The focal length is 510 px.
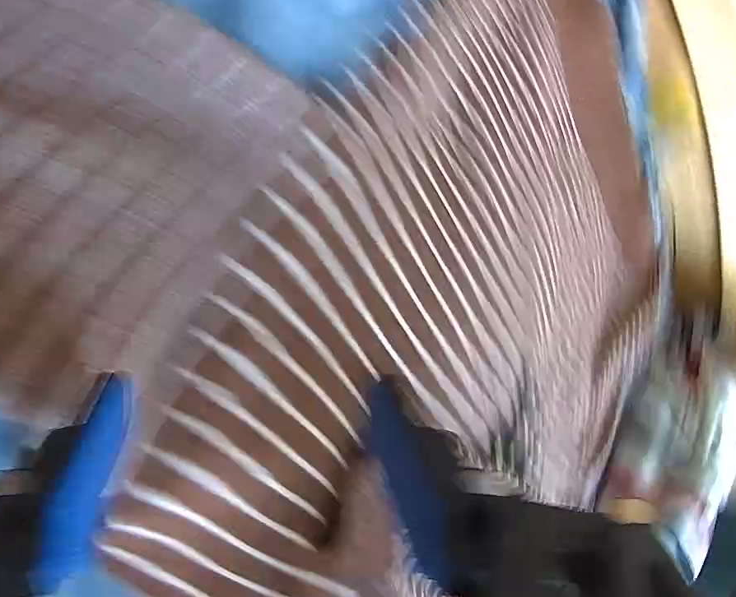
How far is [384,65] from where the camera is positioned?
26.5 centimetres

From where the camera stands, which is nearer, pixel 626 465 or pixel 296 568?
pixel 296 568

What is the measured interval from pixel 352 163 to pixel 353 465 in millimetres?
152

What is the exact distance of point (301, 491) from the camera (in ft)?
0.747

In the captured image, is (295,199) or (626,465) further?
(626,465)

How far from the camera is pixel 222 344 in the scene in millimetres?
199

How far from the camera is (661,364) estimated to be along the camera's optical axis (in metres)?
0.784

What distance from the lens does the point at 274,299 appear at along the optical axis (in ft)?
0.708

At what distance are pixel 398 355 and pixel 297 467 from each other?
0.282ft

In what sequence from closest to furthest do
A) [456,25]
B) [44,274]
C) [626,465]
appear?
[44,274] < [456,25] < [626,465]

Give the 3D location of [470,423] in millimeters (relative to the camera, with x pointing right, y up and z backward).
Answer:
(75, -88, -348)

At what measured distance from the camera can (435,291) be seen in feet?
0.997

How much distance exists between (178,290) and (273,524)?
0.118 metres

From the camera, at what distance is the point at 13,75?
0.458ft

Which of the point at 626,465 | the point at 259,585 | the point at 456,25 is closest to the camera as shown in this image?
the point at 259,585

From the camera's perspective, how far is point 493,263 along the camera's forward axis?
0.354 meters

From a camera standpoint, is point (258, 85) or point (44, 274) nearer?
point (44, 274)

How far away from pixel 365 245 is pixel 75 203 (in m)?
0.142

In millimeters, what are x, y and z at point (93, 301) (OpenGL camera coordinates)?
(-98, -3, -164)

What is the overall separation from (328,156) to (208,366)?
11.5cm

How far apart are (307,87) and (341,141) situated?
0.032 meters

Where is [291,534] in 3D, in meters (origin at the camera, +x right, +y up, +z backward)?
(-0.032, -0.115, -0.225)

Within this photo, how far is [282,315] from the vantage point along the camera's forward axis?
8.62 inches
